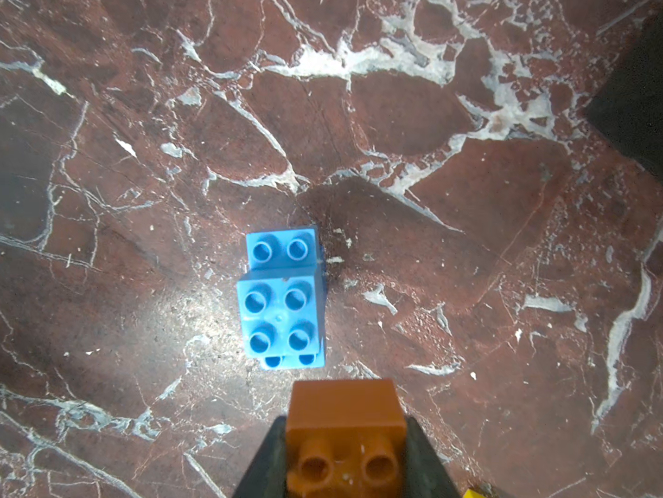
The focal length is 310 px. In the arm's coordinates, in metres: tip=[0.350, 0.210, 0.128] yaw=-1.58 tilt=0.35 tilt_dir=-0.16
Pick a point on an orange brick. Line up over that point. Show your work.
Orange brick: at (346, 409)
Spot straight below the gripper: (345, 431)
Error right in the image ~ 0.000 m
Error up in the image ~ 0.013 m
Image right, in the arm's axes = (cos(yaw), sin(yaw)) = (cos(-1.58), sin(-1.58)) = (-0.009, -1.000)
Image up, in the arm's axes = (-sin(yaw), cos(yaw)) = (1.000, -0.009)
Move = error right * image right + error up * image up = 0.000 * (-0.009, -1.000) + 0.013 * (1.000, -0.009) = (0.013, 0.000) m
Target = tip + move = (0.350, 0.210) + (0.013, 0.000) = (0.363, 0.210) m
Distance to move = sqrt(0.013**2 + 0.000**2) = 0.013 m
Lined up before the move (within 0.02 m)? 0.013 < 0.02, so yes
